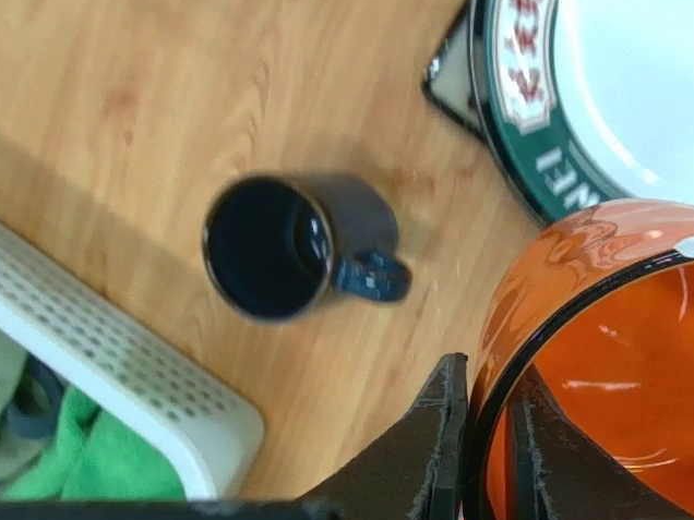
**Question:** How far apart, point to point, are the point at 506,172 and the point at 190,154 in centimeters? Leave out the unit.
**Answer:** 19.9

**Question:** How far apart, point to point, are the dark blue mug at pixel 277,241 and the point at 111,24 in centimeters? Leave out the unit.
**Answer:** 17.1

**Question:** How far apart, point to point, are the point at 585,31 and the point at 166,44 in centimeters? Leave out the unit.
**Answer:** 23.7

